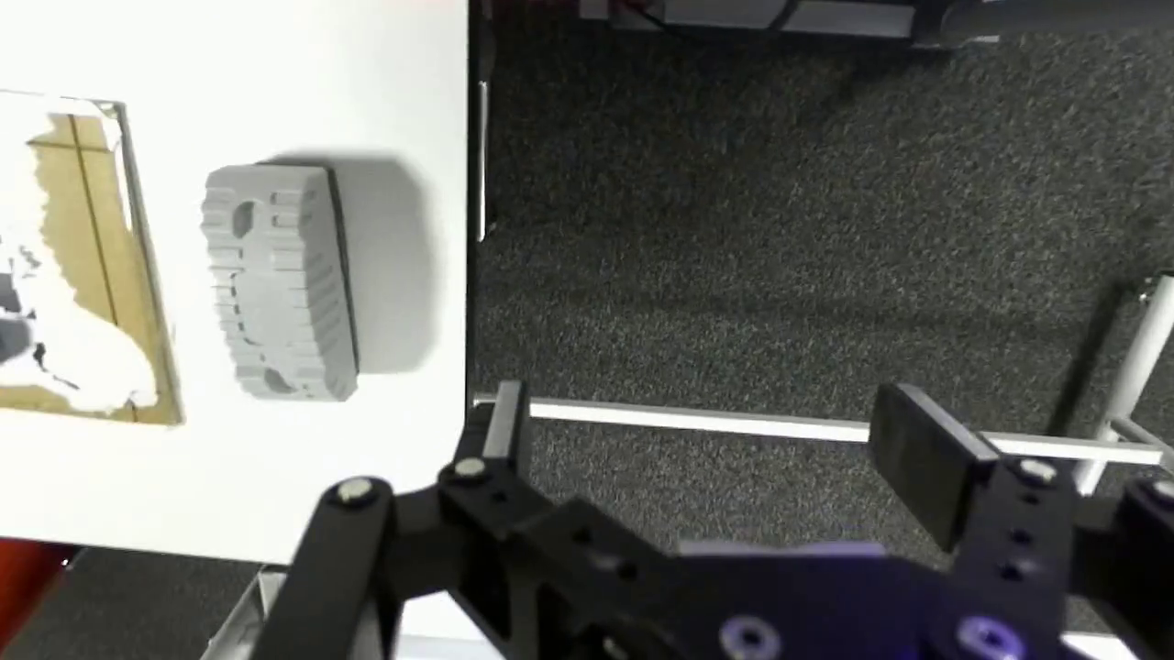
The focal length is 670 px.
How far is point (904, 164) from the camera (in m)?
1.081
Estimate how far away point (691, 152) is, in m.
1.094
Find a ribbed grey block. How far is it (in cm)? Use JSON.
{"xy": [275, 279], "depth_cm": 33.2}
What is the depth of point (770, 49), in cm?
102.8
